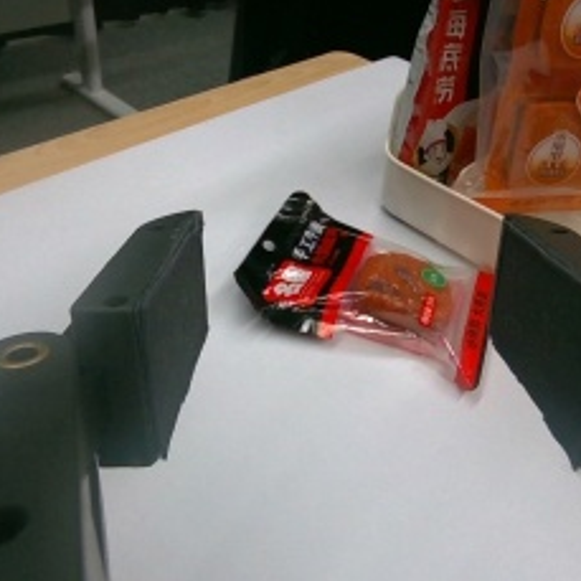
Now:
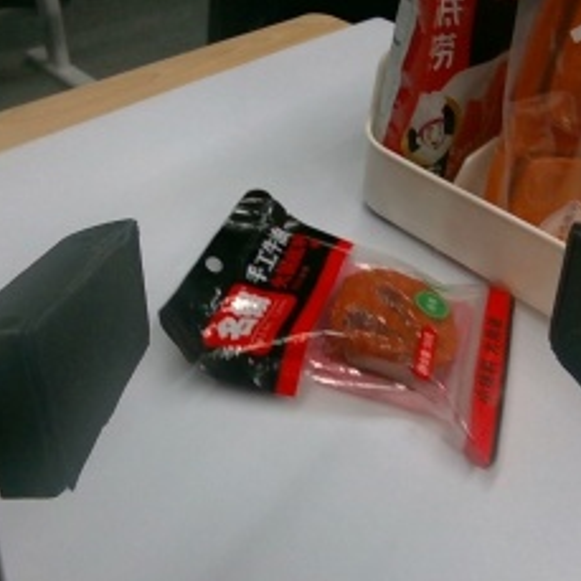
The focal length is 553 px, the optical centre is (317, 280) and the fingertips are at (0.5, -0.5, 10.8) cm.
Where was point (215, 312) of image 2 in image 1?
[270, 278]
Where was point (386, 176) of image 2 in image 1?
[400, 184]
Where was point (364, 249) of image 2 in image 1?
[381, 240]
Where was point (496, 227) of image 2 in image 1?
[485, 223]
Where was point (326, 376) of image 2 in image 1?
[354, 325]
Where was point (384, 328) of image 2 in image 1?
[397, 292]
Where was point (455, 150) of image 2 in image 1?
[454, 165]
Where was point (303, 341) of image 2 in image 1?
[338, 298]
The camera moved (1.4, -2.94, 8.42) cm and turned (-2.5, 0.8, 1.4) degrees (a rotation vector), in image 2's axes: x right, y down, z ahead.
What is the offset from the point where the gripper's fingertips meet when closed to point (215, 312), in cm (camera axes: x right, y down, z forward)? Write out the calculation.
Same point in image 1: (270, 278)
Lens distortion: small
With the camera's turn undone = (270, 278) rotated by (2.5, -0.8, -1.4) degrees = (262, 255)
Disparity in y = 255 - 312 = -57 px
Pixels from centre = 255 - 280 = -25 px
Depth = (focal length · move down - pixels from centre · move ahead) / disparity = (553 · (-2.94) - (-25) · 8.42) / (-57) = (-1625.82 - (-210.5)) / (-57) = -1415.32 / (-57) = 24.8 cm
Right of the camera = (x - centre x) · depth / focal length = (215 - 317) · 24.8 / 553 = -4.6 cm
Down from the camera = (y - centre y) · depth / focal length = (312 - 280) · 24.8 / 553 = 1.4 cm
From the fingertips = (right, down, depth) - fingertips = (-4.6, 1.4, 24.8) - (0.5, -0.5, 10.8) = (-5.1, 1.9, 14.0) cm
Between the fingers? no
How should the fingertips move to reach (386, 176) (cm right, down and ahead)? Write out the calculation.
Same point in image 1: (400, 184)
Lens distortion: small
With the camera's turn undone = (400, 184) rotated by (2.5, -0.8, -1.4) degrees = (390, 157)
Disparity in y = 157 - 176 = -19 px
Pixels from centre = 157 - 280 = -123 px
Depth = (focal length · move down - pixels from centre · move ahead) / disparity = (553 · (-2.94) - (-123) · 8.42) / (-19) = (-1625.82 - (-1035.66)) / (-19) = -590.16 / (-19) = 31.1 cm
Right of the camera = (x - centre x) · depth / focal length = (386 - 317) · 31.1 / 553 = 3.9 cm
Down from the camera = (y - centre y) · depth / focal length = (176 - 280) · 31.1 / 553 = -5.8 cm
From the fingertips = (right, down, depth) - fingertips = (3.9, -5.8, 31.1) - (0.5, -0.5, 10.8) = (3.4, -5.3, 20.3) cm
Between the fingers? no
